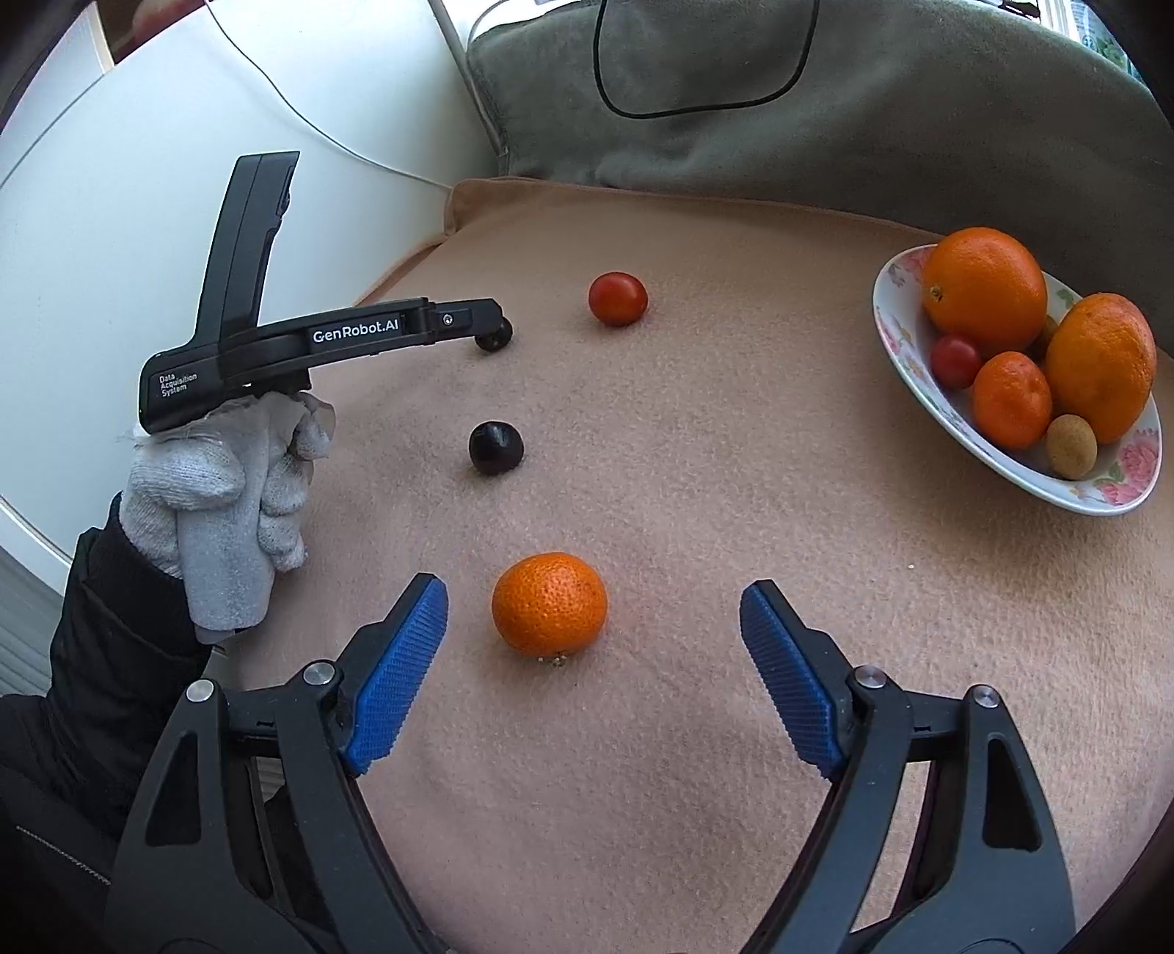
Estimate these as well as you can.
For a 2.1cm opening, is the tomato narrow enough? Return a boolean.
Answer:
false
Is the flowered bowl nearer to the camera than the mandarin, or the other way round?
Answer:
the mandarin
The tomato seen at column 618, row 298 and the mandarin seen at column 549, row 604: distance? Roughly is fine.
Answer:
approx. 17cm
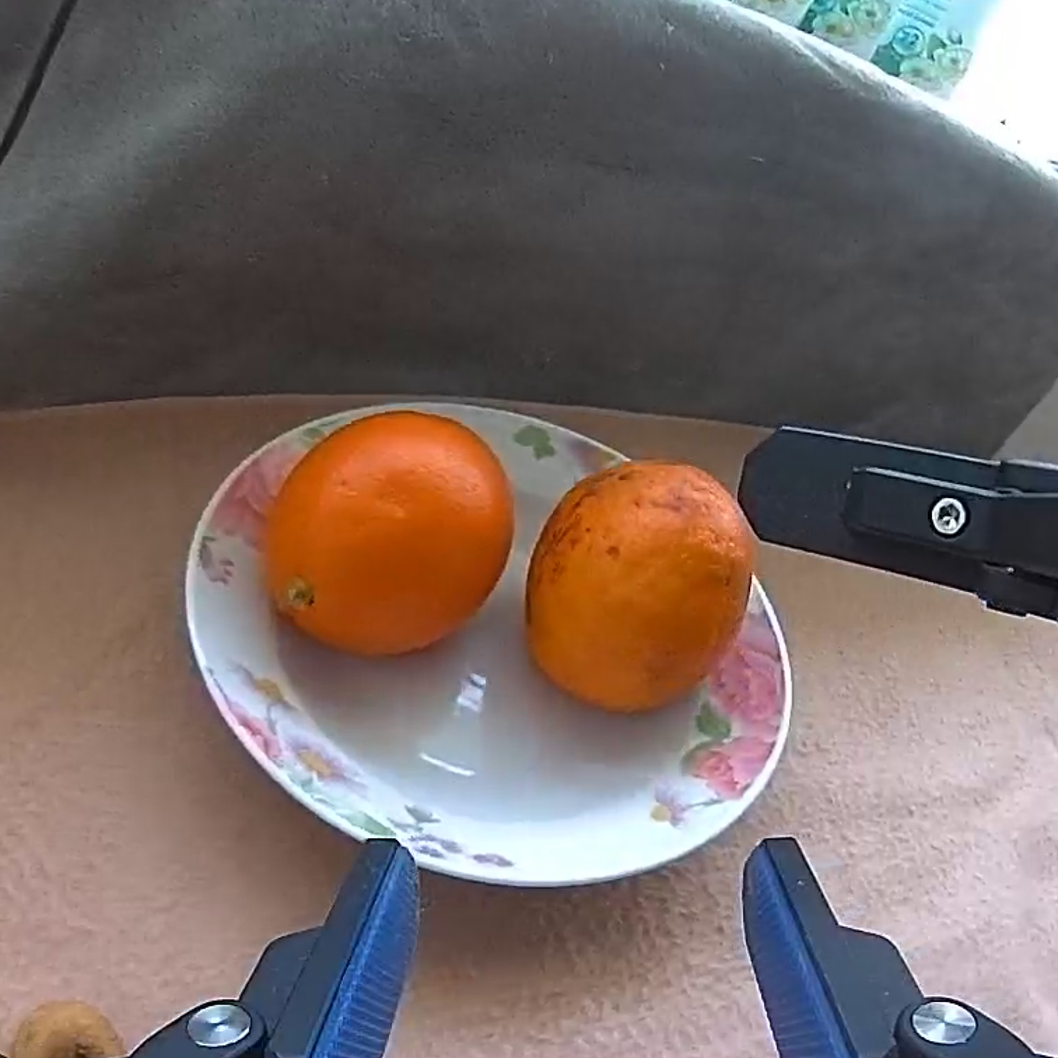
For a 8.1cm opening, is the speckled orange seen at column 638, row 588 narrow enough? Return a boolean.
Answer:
true
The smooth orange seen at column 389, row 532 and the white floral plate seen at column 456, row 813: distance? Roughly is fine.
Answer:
approx. 7cm
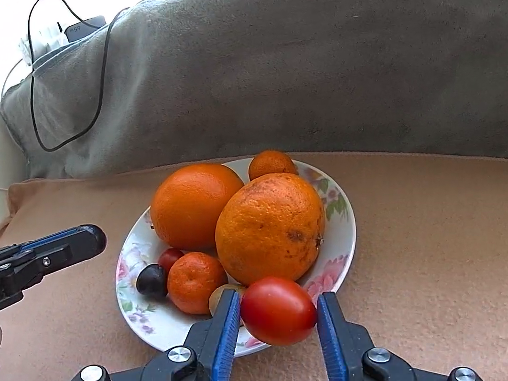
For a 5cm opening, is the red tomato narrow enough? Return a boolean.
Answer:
true
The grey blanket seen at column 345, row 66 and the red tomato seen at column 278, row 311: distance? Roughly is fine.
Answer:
approx. 18cm
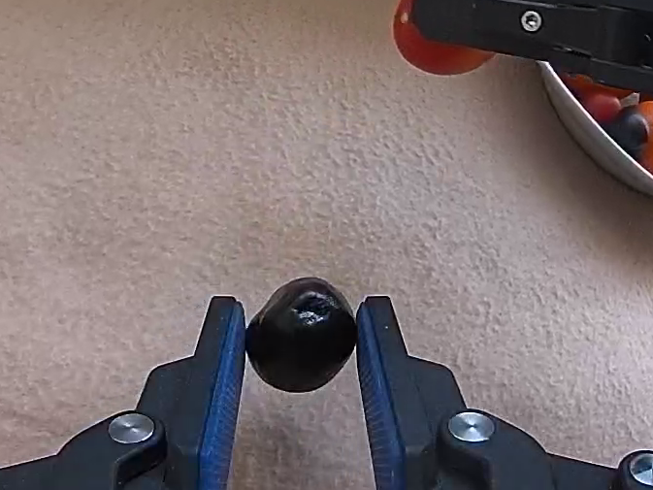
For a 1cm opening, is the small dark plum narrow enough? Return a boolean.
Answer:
false
